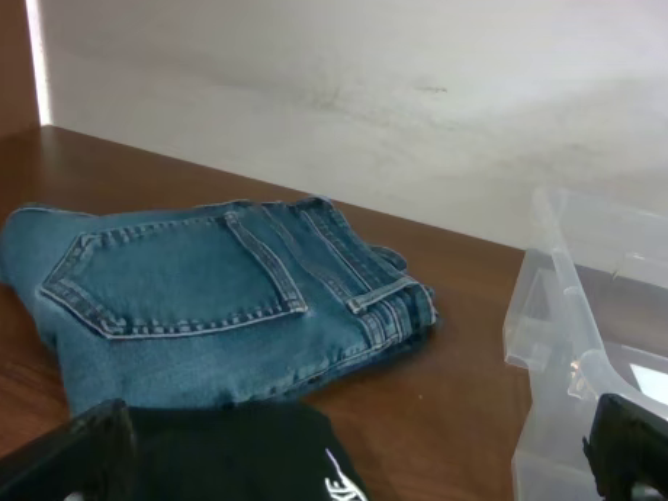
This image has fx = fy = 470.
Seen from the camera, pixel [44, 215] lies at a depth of 381 mm.
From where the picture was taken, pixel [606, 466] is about 86 mm away.
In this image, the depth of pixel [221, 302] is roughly 322 mm.
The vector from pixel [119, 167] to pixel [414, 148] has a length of 376 mm.
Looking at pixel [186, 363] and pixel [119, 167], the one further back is pixel [119, 167].
